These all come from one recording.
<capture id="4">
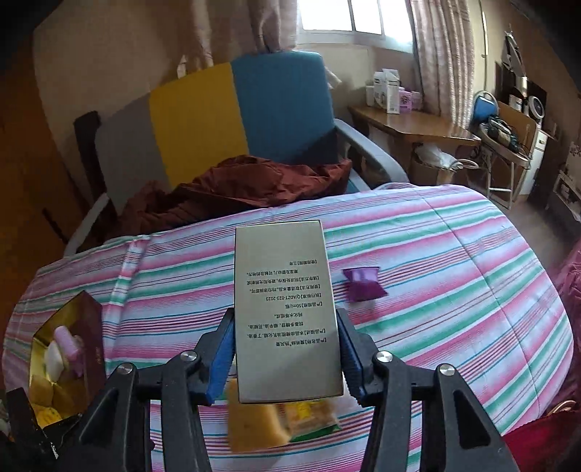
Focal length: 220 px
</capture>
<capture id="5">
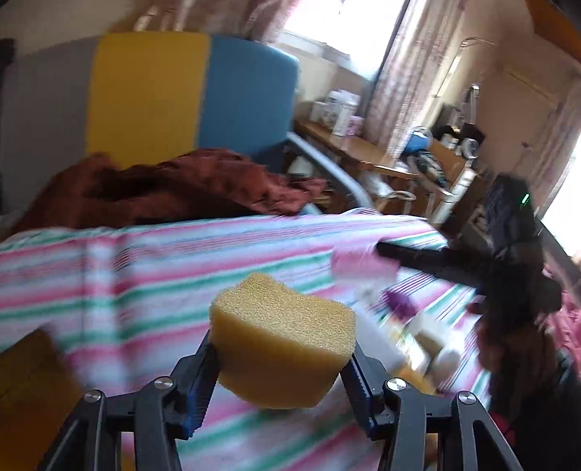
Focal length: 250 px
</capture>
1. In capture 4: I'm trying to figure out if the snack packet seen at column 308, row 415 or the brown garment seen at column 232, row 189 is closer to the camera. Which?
snack packet
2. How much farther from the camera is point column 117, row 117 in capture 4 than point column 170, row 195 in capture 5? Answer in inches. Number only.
9.0
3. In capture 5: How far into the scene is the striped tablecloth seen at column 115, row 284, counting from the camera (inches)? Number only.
10.3
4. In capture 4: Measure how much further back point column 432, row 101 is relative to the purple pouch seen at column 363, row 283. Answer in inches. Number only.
23.0
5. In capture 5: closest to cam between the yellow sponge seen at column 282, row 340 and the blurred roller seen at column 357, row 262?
yellow sponge
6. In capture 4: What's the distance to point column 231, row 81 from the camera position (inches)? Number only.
26.6
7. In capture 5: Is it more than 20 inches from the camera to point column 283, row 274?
nope
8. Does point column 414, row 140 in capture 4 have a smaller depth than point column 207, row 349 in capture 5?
nope
